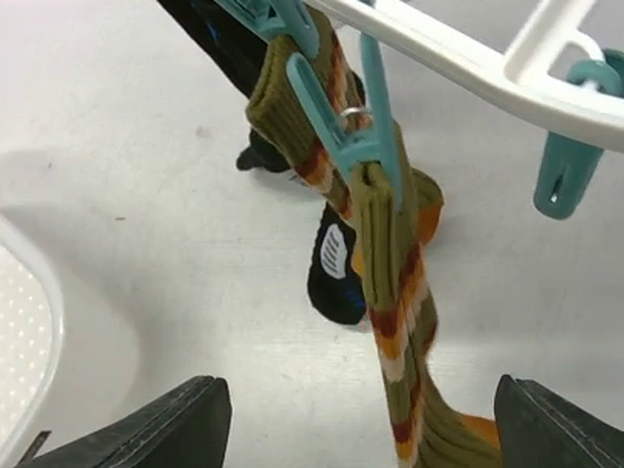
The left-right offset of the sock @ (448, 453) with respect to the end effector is 4.1 cm to the right.
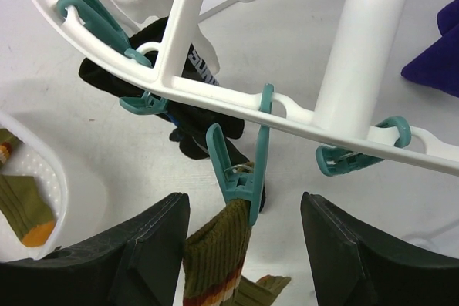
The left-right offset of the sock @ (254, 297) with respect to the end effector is 1.1 cm to the right.
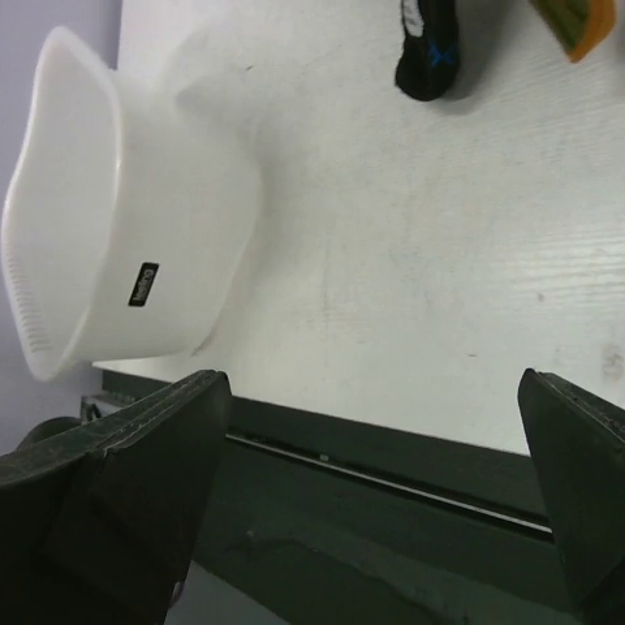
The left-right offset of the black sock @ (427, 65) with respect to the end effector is 3.6 cm to the right.
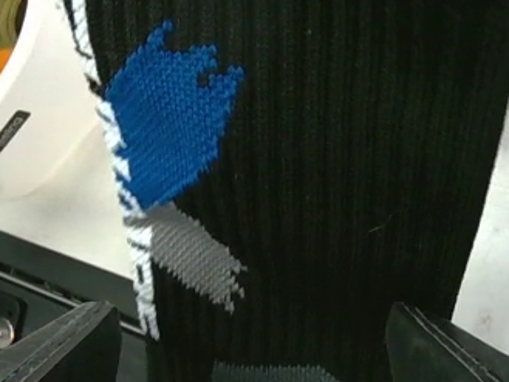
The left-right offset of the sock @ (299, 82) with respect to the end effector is 1.2 cm to the right.
